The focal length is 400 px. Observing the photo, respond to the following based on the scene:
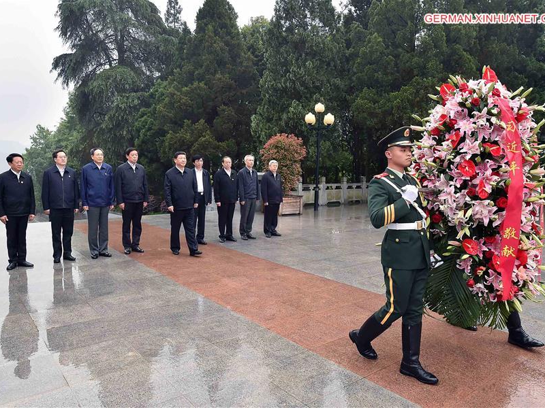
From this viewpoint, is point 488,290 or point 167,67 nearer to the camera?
point 488,290

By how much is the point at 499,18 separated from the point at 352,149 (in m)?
8.50

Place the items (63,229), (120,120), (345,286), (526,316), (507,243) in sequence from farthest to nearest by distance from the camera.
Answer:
(120,120), (63,229), (345,286), (526,316), (507,243)

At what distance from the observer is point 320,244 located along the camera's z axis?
8.00 m

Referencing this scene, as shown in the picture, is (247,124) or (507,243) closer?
(507,243)

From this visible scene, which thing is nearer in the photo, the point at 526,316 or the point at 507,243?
the point at 507,243

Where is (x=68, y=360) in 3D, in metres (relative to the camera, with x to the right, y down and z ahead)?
(-1.57, 1.21, 3.08)

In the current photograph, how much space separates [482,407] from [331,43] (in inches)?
715

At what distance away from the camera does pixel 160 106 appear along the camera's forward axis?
21.6 m

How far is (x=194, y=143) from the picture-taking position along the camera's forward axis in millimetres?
20143

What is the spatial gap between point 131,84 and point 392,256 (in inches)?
980

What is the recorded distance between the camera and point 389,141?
2.95 metres

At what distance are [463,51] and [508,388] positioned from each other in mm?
16687

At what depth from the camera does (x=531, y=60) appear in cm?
1804

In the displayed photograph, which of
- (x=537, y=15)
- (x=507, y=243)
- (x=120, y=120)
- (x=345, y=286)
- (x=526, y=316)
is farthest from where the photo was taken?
(x=120, y=120)

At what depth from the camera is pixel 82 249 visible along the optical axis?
7266 millimetres

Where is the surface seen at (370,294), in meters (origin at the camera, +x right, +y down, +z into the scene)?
(1.16, 1.08, 4.77)

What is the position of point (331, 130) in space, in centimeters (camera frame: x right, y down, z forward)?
(272, -341, 1849)

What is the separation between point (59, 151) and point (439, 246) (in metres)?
5.56

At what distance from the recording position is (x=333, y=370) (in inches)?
116

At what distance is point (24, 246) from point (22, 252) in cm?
9

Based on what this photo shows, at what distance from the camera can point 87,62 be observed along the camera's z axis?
2549 cm

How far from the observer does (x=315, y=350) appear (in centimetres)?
327
